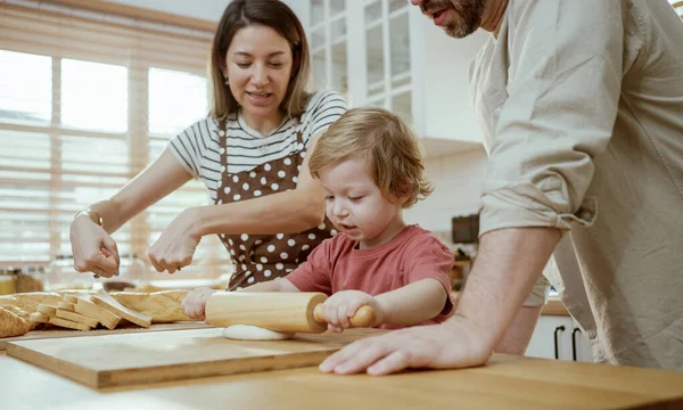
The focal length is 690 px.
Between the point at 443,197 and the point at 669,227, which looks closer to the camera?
the point at 669,227

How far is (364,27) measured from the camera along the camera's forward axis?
3465 mm

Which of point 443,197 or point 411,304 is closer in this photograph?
point 411,304

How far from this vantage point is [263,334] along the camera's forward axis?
85cm

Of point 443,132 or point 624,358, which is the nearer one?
point 624,358

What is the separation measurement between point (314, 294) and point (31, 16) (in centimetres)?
316

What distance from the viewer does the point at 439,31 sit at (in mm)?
3184

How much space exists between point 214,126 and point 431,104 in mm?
1710

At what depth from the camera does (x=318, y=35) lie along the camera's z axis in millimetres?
3875

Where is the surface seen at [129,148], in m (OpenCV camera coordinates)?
(-1.11, -0.30, 3.64)

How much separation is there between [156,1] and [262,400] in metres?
3.49

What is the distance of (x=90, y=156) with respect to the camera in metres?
3.54

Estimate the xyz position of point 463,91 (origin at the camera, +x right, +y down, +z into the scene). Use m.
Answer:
(0.58, -0.54, 3.30)

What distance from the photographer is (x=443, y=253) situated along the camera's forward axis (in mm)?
1095

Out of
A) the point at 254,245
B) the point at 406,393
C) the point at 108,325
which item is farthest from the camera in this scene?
the point at 254,245

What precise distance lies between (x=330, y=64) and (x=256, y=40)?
7.29 feet

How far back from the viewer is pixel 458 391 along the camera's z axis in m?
0.55

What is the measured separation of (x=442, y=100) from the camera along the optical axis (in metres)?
3.20

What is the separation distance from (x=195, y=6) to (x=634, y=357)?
11.0 ft

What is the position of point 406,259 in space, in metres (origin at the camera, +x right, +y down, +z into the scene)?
(0.11, 0.09, 1.13)

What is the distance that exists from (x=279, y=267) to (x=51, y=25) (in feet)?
8.47

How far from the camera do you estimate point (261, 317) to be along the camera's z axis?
0.86 metres

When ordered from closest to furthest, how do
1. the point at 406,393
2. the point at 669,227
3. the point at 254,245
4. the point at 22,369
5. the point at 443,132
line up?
the point at 406,393
the point at 22,369
the point at 669,227
the point at 254,245
the point at 443,132
